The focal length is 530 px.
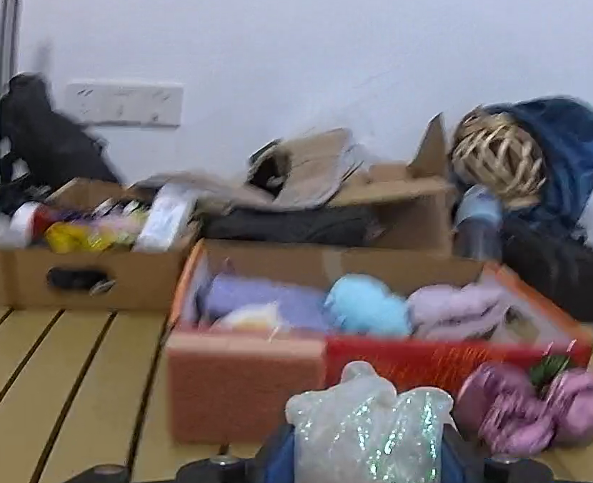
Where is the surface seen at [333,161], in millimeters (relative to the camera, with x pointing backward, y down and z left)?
(-798, -121, -54)

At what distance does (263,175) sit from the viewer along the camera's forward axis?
2.941 feet

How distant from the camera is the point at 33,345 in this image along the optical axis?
43.7cm

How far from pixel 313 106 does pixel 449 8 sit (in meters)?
0.37

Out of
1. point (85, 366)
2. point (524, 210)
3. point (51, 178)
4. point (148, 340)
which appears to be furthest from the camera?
point (524, 210)

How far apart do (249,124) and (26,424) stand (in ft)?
2.77

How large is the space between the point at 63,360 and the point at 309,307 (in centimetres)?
23.2

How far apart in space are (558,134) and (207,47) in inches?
28.49

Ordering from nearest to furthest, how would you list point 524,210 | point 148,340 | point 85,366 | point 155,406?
point 155,406 < point 85,366 < point 148,340 < point 524,210

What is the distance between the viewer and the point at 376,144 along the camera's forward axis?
3.637 feet

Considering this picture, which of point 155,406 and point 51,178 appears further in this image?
point 51,178

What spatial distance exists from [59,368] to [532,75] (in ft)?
3.67

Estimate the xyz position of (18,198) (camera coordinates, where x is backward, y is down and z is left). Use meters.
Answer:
(-0.769, -0.079, 0.445)

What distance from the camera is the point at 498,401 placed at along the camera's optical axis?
332 mm

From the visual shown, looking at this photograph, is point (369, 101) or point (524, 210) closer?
point (524, 210)

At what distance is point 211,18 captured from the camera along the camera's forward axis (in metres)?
1.02

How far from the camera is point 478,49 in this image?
107.8 centimetres

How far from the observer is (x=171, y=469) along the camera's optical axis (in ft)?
0.98

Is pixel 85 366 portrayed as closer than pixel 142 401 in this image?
No

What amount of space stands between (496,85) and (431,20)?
0.21m

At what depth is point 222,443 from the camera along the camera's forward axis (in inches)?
12.70

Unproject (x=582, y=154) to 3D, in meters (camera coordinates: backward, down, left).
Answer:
(-0.945, -0.188, -0.560)

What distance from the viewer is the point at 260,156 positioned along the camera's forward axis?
0.98 meters
